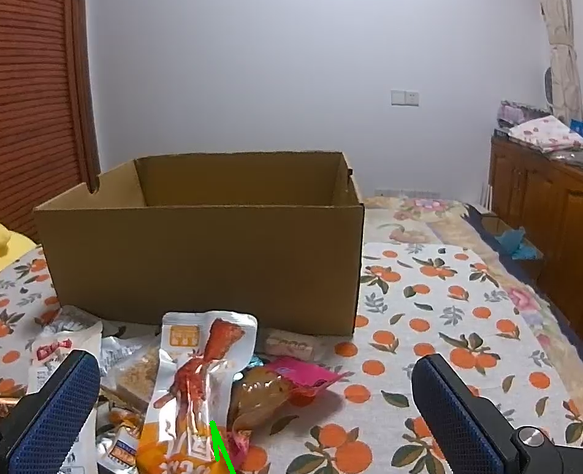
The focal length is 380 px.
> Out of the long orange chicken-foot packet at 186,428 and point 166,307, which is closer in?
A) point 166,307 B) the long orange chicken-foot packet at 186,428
B)
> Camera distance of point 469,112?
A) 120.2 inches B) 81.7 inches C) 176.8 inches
B)
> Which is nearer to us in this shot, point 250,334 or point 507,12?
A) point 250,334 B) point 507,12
A)
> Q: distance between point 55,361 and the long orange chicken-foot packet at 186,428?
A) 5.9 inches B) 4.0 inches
A)
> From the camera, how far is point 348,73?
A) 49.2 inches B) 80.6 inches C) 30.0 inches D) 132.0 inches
B)
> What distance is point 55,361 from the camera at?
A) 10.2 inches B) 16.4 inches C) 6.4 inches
A)
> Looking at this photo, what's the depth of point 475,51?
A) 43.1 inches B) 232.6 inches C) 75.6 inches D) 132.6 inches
C)
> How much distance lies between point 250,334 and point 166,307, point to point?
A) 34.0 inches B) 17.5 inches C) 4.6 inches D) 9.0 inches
C)
